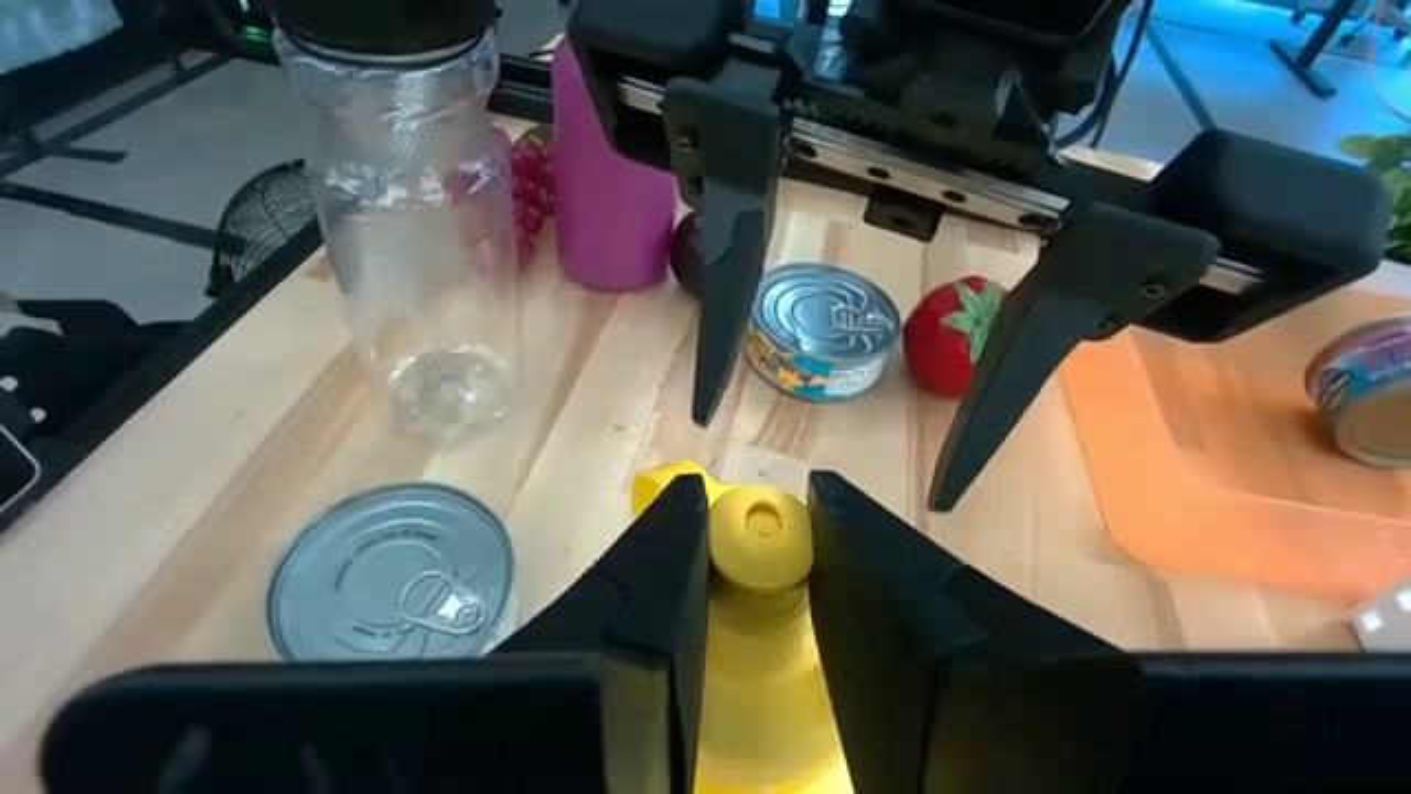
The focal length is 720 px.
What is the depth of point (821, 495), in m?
0.096
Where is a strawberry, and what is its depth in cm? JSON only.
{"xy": [949, 327], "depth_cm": 37.2}
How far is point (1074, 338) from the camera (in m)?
0.162
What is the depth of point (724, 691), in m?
0.106
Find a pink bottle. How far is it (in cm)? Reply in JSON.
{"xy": [614, 217], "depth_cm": 40.4}
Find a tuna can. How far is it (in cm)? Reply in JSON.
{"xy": [393, 574], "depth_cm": 26.4}
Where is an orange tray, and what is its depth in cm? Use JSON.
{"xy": [1237, 499], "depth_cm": 29.9}
